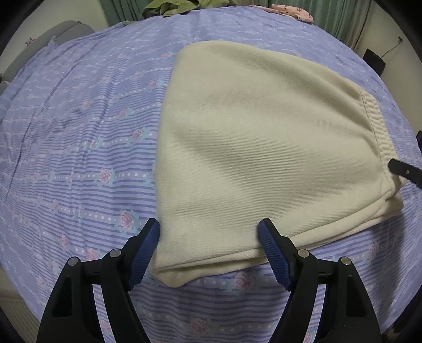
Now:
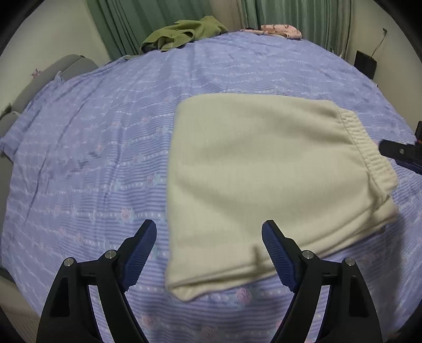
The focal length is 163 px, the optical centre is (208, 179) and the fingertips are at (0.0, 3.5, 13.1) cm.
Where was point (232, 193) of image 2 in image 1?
[236, 152]
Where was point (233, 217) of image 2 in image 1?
[238, 182]
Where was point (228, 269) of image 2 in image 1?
[226, 253]
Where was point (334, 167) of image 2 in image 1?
[353, 148]
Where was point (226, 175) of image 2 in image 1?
[231, 132]
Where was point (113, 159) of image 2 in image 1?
[98, 114]
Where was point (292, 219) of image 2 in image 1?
[303, 194]
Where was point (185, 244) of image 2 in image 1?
[176, 214]
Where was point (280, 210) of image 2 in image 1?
[291, 182]
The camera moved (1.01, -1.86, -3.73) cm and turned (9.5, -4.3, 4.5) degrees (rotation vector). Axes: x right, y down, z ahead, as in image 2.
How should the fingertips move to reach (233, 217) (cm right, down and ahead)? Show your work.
In image 1: (238, 182)
Lens distortion: small
Without the rotation = (238, 182) rotated by (-9.5, 4.3, -4.5) degrees = (253, 207)
Parallax in x = 253 - 233 = 20 px
Pixels from centre = 253 - 208 = 45 px
Depth = (focal length * move right - pixels from centre * move ahead) / parallax = (163 * 1.01 - 45 * (-3.73)) / 20 = (164.63 - (-167.85)) / 20 = 332.48 / 20 = 16.6 cm
Right of the camera = (x - centre x) * depth / focal length = (233 - 208) * 16.6 / 163 = 2.5 cm
Down from the camera = (y - centre y) * depth / focal length = (217 - 179) * 16.6 / 163 = 3.9 cm
Offset = (right, down, depth) - fingertips = (2.5, 3.9, 16.6) - (0.0, 3.5, 13.1) = (2.5, 0.4, 3.5) cm
Between the fingers? no
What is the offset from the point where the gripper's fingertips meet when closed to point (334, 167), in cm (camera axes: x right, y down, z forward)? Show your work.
In image 1: (353, 148)
Lens distortion: too large to triangulate
Depth ~ 15.4 cm
Right of the camera ~ 15.2 cm
Down from the camera ~ -1.5 cm
Offset = (right, down, depth) - fingertips = (15.2, -1.5, 15.4) - (0.0, 3.5, 13.1) = (15.2, -5.0, 2.3) cm
Between the fingers? no
